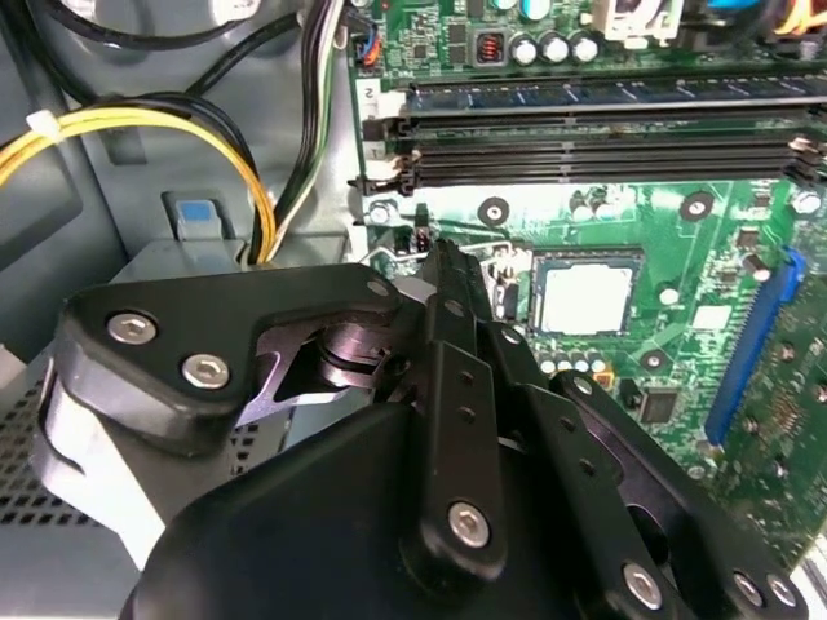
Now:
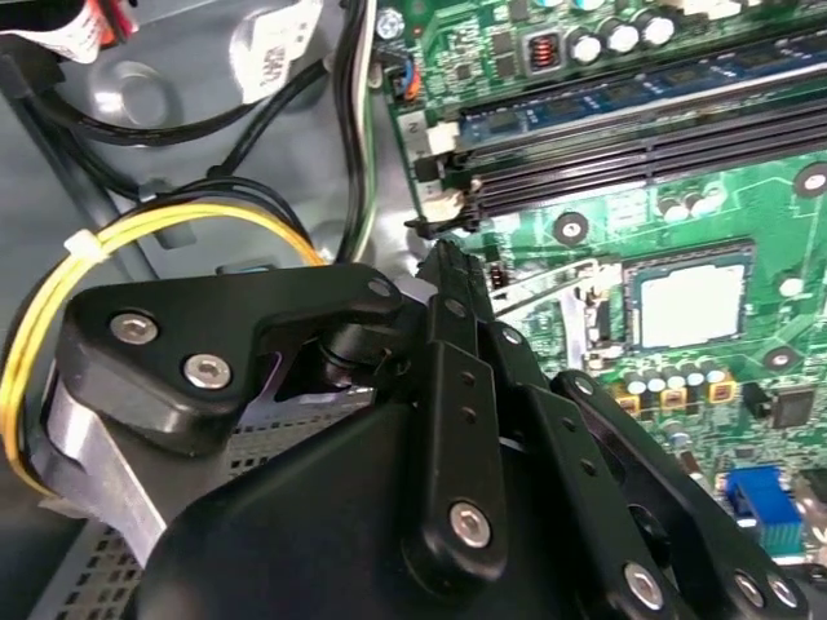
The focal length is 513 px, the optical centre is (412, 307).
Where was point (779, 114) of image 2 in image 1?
[675, 143]
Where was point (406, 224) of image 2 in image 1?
[350, 182]
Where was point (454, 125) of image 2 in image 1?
[403, 95]
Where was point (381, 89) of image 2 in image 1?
[345, 51]
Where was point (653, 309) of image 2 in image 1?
[554, 297]
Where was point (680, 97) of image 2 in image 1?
[594, 106]
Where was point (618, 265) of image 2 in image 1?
[529, 252]
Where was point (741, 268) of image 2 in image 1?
[629, 271]
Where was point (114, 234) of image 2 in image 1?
[76, 120]
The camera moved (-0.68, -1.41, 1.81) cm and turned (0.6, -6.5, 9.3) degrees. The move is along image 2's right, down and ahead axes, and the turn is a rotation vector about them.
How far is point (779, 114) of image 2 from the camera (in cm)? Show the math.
In image 1: (675, 143)
Lens distortion: small
Corrected for the turn = (675, 143) rotated by (-0.6, 6.5, -9.3) degrees = (719, 91)
Disparity in x = 719 - 779 = -60 px
Pixels from centre = 719 - 412 = 307 px
Depth = (focal length * move right - pixels from centre * move ahead) / disparity = (513 * (-0.68) - 307 * 1.81) / (-60) = (-348.84 - 555.67) / (-60) = -904.51 / (-60) = 15.1 cm
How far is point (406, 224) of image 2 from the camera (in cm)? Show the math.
In image 1: (350, 182)
Lens distortion: small
Corrected for the turn = (350, 182) rotated by (-0.6, 6.5, -9.3) degrees = (390, 196)
Disparity in y = 196 - 224 = -28 px
Pixels from centre = 196 - 307 = -111 px
Depth = (focal length * move down - pixels from centre * move ahead) / disparity = (513 * (-1.41) - (-111) * 1.81) / (-28) = (-723.33 - (-200.91)) / (-28) = -522.42 / (-28) = 18.7 cm
